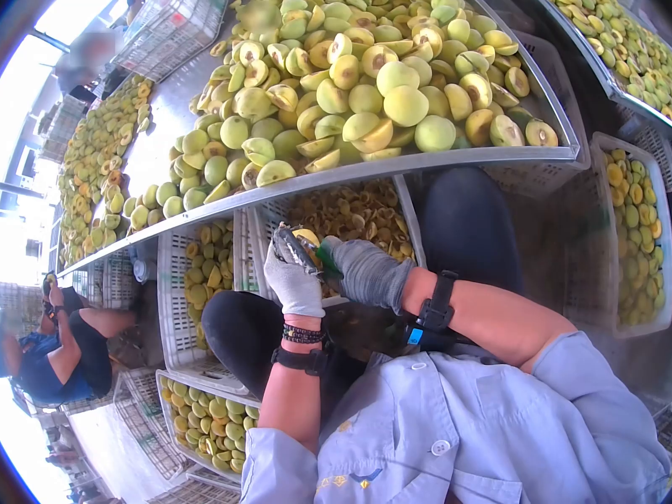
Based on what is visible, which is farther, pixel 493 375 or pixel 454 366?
pixel 454 366

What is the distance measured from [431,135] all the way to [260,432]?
1.425ft

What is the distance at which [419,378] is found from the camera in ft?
0.770

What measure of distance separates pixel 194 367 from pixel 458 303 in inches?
29.70

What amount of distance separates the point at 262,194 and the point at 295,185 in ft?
0.191

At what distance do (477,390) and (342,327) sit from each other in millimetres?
575

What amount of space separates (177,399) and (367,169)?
0.852m

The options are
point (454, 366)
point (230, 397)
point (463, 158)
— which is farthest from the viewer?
point (230, 397)

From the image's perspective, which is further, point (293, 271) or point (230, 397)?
point (230, 397)

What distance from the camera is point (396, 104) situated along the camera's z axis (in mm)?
292

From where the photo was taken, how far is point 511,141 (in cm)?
27.8

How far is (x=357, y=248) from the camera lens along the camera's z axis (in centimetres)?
31.3

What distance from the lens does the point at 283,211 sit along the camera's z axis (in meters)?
0.745

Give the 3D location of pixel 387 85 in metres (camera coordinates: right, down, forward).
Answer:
(0.066, -0.226, 0.291)

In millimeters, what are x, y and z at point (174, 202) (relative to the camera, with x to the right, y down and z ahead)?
(-335, -104, 452)

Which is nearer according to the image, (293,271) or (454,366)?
(454,366)

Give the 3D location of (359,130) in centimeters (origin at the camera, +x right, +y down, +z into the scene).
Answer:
(3.0, -16.1, 31.4)

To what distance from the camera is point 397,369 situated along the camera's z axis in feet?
0.899

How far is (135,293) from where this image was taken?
3.175 feet

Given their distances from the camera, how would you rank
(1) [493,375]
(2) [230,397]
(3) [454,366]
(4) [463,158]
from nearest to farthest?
1. (1) [493,375]
2. (3) [454,366]
3. (4) [463,158]
4. (2) [230,397]

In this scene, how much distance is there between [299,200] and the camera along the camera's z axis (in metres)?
0.759

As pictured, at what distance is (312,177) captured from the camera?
347 millimetres

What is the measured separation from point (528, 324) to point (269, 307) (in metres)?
0.355
